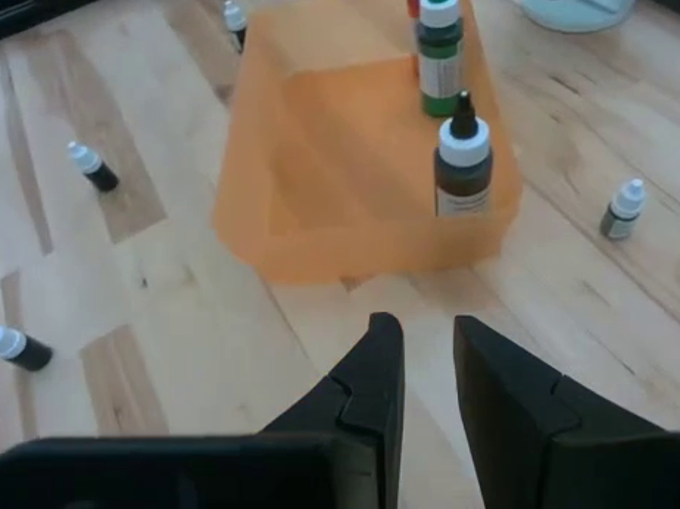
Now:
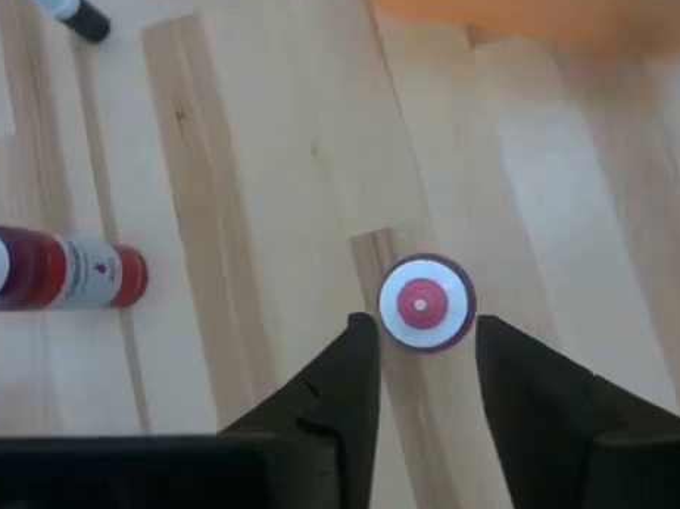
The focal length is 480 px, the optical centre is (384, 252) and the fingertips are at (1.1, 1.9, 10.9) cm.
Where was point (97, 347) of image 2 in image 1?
out of view
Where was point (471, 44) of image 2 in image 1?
[347, 289]
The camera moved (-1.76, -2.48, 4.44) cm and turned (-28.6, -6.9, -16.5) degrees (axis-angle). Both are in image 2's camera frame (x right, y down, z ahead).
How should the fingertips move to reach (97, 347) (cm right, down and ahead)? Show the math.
In image 1: out of view, so can't triangulate
Estimated depth ≈ 26.2 cm
Right of the camera ≈ -15.8 cm
Down from the camera ≈ 5.3 cm
From the fingertips = (right, down, depth) - fingertips = (-15.8, 5.3, 26.2) - (1.1, 1.9, 10.9) = (-16.9, 3.4, 15.3) cm
Between the fingers? no
